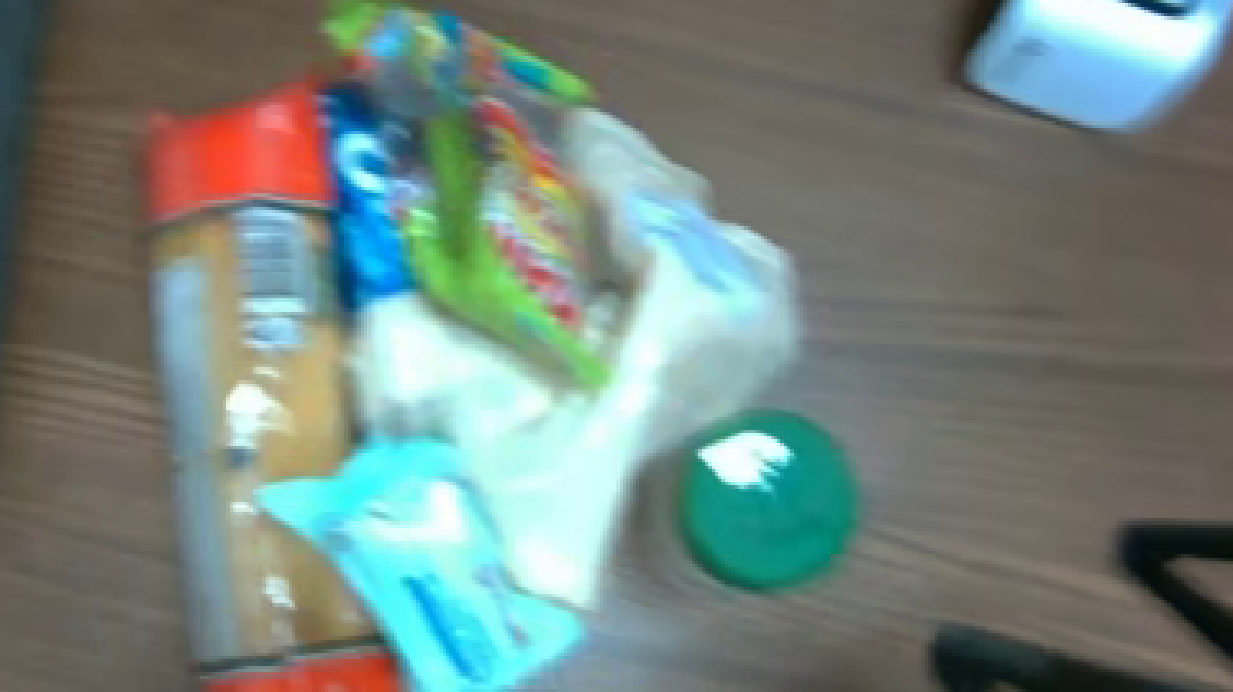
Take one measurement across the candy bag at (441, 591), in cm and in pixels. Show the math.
Physical size: about 10.8 cm
Edge pixels: (348, 464), (511, 686)
Size in pixels = sqrt((511 - 348)^2 + (686 - 464)^2) = 275 px
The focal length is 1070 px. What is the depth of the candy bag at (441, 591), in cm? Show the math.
Depth = focal length * physical size / size in pixels = 1070 * 10.8 / 275 = 42.0 cm
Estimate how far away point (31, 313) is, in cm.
45.8
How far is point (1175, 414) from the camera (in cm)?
50.3
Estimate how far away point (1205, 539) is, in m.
0.292
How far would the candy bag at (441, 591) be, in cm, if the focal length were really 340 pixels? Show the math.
Depth = focal length * physical size / size in pixels = 340 * 10.8 / 275 = 13.4 cm
